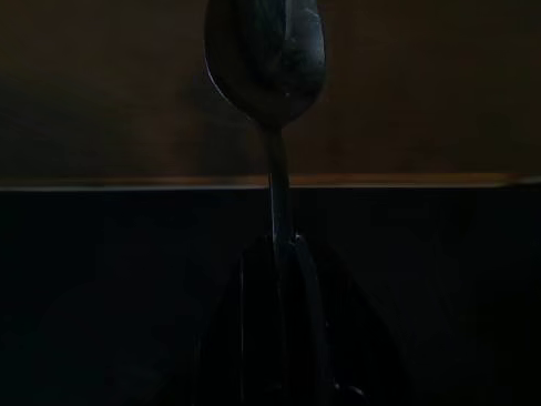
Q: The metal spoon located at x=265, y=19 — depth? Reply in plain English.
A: Along the camera's viewing axis, the metal spoon located at x=265, y=19 is 125 mm out.
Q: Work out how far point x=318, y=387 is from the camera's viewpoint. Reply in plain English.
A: The estimated depth of point x=318, y=387 from the camera is 69 mm.
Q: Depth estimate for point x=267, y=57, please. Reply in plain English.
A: Along the camera's viewing axis, point x=267, y=57 is 126 mm out.
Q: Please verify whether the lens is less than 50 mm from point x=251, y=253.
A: Nope.
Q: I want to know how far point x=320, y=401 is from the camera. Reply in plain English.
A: The z-distance from the camera to point x=320, y=401 is 67 mm.
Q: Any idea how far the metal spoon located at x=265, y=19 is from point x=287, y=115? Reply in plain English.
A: The estimated distance from point x=287, y=115 to the metal spoon located at x=265, y=19 is 28 mm.
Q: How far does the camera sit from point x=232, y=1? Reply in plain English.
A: By my estimate, point x=232, y=1 is 126 mm from the camera.
